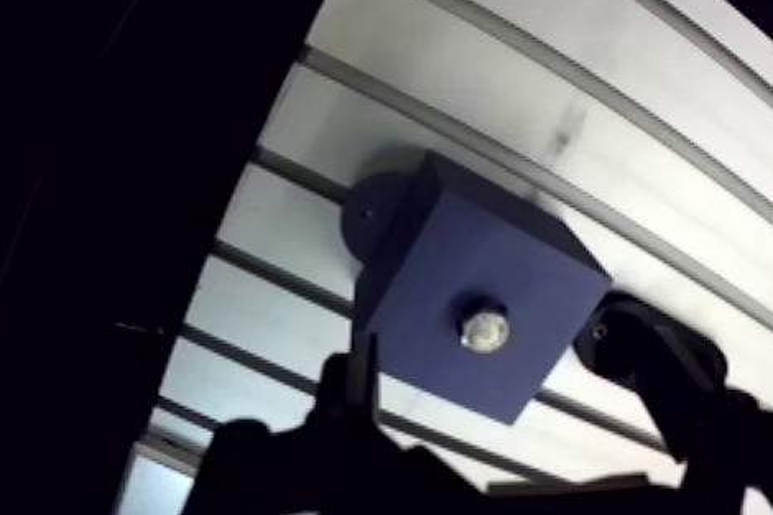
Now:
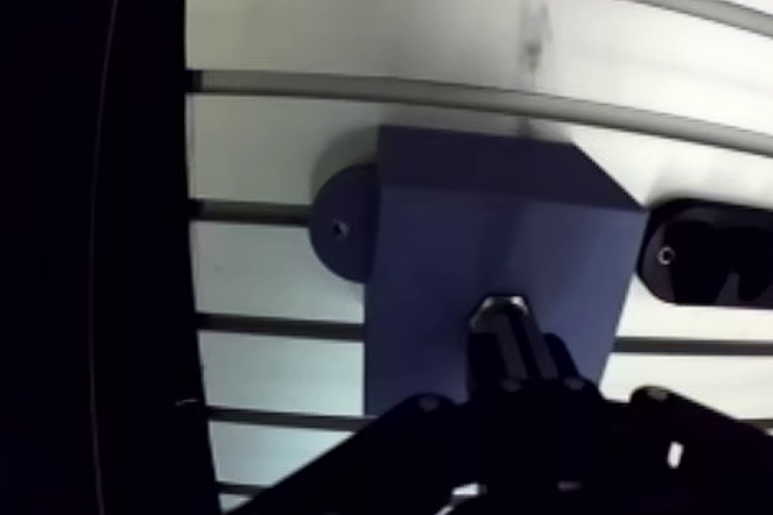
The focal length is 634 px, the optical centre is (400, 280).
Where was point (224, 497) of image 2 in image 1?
[156, 410]
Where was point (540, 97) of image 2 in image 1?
[554, 177]
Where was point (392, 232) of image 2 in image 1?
[436, 225]
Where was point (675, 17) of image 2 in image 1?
[673, 156]
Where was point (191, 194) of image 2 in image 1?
[259, 141]
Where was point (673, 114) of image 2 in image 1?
[644, 227]
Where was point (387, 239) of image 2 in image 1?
[430, 229]
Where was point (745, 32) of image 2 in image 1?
[721, 186]
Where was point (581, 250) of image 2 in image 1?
[557, 291]
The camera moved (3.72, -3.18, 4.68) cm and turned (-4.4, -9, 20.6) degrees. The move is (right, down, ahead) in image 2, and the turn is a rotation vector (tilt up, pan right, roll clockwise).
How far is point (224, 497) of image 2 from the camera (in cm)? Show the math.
Same point in image 1: (156, 410)
Lens distortion: too large to triangulate
Estimated depth ~ 30.7 cm
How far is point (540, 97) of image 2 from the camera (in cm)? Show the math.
Same point in image 1: (554, 177)
Lens distortion: too large to triangulate
Estimated depth ~ 22.5 cm
